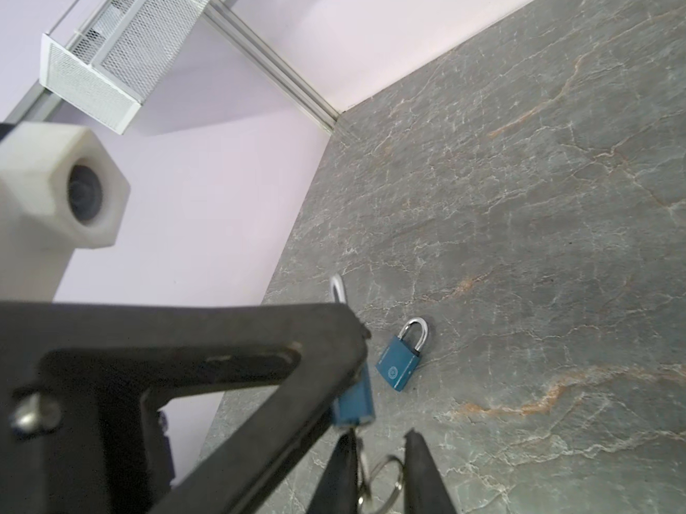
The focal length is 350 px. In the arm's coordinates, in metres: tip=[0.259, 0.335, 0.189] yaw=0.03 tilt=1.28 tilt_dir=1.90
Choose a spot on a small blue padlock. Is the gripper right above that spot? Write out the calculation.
Small blue padlock: pixel (399, 359)
Where the gripper would land: (375, 453)
Error right in the picture: about -0.125 m (measured in the arm's xy plane; from this camera angle, the point appears right of the landing spot)
Error up in the picture: about 0.114 m
Picture right, in the arm's axes = (cos(yaw), sin(yaw)) = (cos(0.03), sin(0.03)) = (1.000, 0.030)
Picture up, in the arm's axes = (-sin(yaw), cos(yaw)) = (-0.030, 1.000)
Move = error right * picture right + error up * picture up = -0.125 * (1.000, 0.030) + 0.114 * (-0.030, 1.000) = (-0.128, 0.110) m
Target = tip + move = (0.259, 0.335) + (-0.128, 0.110) = (0.131, 0.445) m
Distance to move = sqrt((-0.128)^2 + 0.110^2) = 0.169 m
Lined up (within 0.02 m)? 0.169 >= 0.02, so no
